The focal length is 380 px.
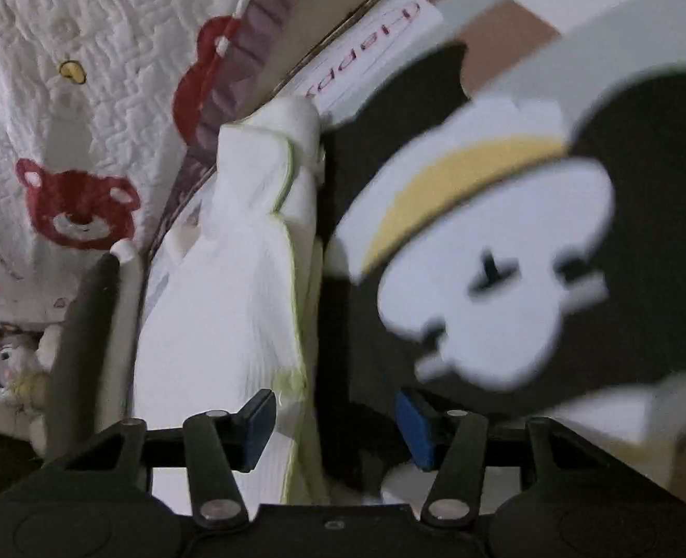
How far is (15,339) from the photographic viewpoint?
2.435 feet

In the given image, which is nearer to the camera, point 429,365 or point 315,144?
point 429,365

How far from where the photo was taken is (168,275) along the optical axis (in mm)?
503

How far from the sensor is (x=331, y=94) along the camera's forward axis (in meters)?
0.317

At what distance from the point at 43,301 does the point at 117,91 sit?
63.1 centimetres

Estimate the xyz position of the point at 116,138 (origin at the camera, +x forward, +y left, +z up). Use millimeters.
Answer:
(452, 315, 204)

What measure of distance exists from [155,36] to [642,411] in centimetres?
51.3

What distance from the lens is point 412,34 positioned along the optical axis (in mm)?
261

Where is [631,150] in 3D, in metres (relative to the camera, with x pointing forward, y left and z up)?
(0.117, -0.114, 0.053)

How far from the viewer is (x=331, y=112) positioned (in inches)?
11.97

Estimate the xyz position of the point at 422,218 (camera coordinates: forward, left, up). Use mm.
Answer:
(190, -39, 30)

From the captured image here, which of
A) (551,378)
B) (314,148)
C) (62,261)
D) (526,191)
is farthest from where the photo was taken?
(62,261)

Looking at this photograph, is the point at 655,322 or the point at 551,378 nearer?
the point at 655,322

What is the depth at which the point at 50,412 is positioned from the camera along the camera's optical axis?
43.8 cm

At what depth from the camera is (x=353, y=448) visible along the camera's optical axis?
0.560ft

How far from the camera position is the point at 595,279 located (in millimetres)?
117

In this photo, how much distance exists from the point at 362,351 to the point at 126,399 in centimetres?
47.6

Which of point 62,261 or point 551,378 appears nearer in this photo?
point 551,378

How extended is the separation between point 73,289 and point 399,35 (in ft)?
2.701

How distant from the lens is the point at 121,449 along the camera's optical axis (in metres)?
0.075

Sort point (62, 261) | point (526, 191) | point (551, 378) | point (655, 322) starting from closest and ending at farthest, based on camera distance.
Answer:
point (655, 322), point (551, 378), point (526, 191), point (62, 261)

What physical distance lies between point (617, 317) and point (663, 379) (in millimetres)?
28

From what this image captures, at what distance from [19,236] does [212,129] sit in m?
0.481
